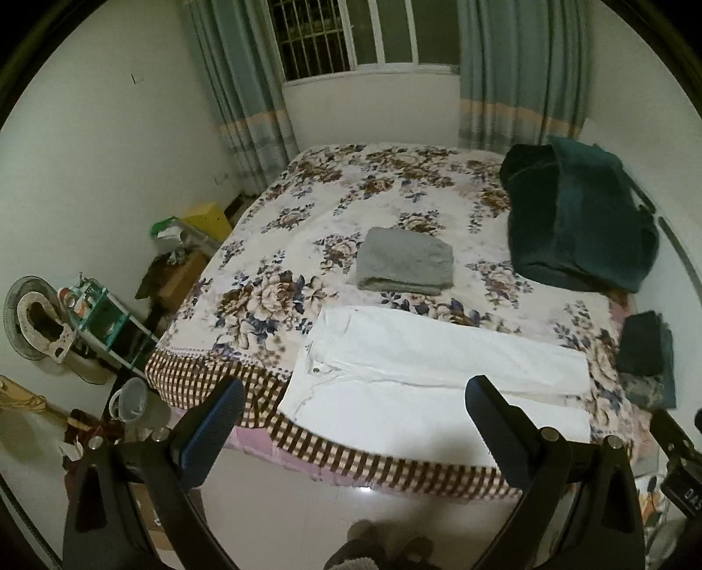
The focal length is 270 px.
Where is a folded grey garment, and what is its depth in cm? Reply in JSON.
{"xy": [405, 260], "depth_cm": 78.9}
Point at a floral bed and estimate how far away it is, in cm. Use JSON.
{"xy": [333, 210], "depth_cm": 111.3}
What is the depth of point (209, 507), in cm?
82.6
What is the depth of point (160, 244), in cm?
144.4
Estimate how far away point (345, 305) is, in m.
0.812
